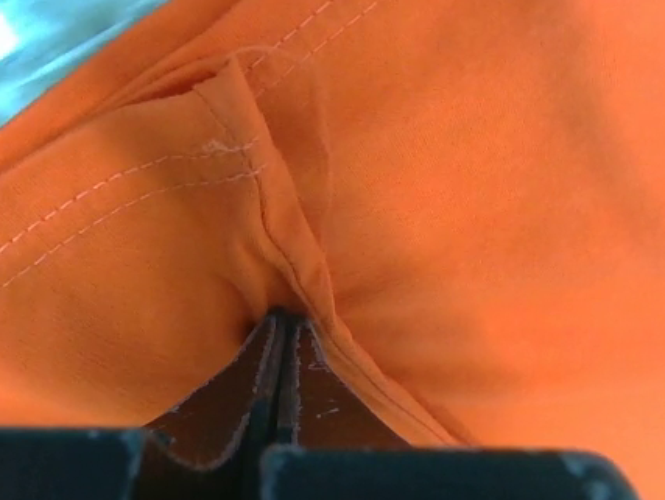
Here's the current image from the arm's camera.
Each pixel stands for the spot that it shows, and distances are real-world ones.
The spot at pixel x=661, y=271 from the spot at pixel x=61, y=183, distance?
About 6.0 inches.

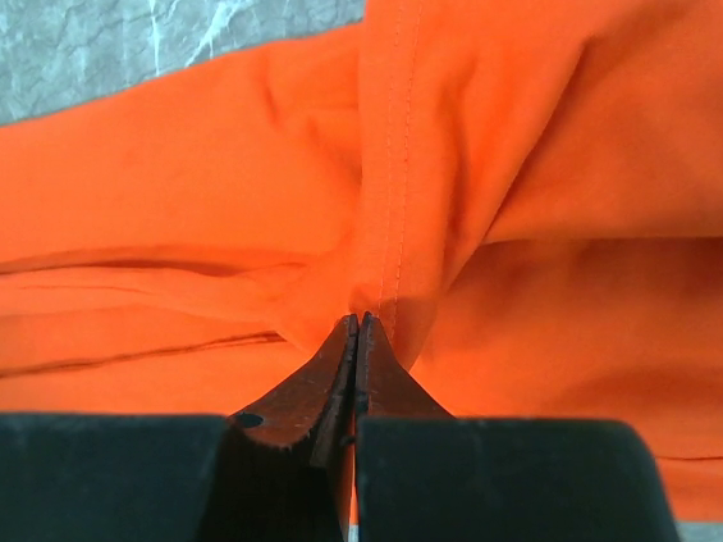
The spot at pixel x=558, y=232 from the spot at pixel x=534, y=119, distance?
About 1.6 inches.

